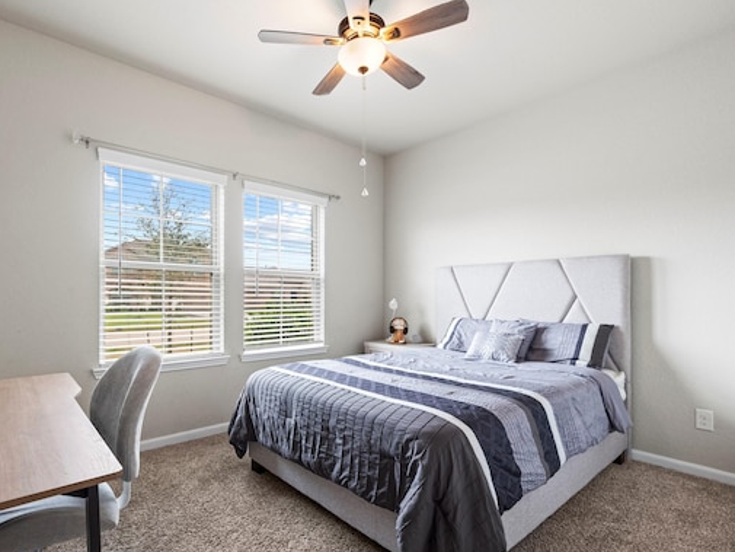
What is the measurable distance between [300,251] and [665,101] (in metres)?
3.05

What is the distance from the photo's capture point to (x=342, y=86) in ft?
11.0

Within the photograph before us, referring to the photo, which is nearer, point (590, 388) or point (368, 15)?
point (368, 15)

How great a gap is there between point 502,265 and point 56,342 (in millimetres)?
3426

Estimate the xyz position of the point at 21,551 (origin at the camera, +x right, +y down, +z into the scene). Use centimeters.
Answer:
(-98, 78, 114)

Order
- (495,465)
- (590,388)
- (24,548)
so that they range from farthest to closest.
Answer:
1. (590,388)
2. (495,465)
3. (24,548)

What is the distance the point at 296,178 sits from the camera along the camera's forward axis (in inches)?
158

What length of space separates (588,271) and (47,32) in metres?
4.03

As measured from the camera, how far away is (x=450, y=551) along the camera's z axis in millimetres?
1568

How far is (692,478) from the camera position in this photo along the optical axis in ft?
9.40

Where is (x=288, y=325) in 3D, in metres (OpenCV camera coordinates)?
(-0.76, 0.47, 4.03)

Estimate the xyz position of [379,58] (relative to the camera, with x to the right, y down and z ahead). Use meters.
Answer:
(0.05, -1.14, 2.24)

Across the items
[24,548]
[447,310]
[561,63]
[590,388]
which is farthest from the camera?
[447,310]

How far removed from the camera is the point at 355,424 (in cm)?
196

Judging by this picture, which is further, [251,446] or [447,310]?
[447,310]

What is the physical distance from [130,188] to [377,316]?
9.24ft

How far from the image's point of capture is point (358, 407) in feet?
6.63

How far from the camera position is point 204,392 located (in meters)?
3.35

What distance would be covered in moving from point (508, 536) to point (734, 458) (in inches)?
73.9

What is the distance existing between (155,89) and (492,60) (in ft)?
8.09

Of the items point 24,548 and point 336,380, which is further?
point 336,380

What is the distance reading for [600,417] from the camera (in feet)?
8.51

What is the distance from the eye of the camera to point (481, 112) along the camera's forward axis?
387 cm
